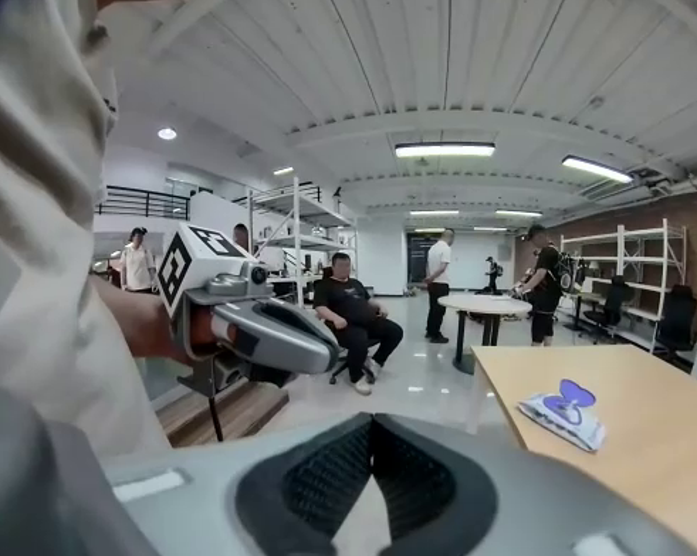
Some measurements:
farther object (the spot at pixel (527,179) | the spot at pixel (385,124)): the spot at pixel (527,179)
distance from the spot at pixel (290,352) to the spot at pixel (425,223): 6.13m
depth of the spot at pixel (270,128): 2.37m
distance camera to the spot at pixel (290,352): 0.15m
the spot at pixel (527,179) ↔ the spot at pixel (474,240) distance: 2.41m
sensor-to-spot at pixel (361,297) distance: 2.23m
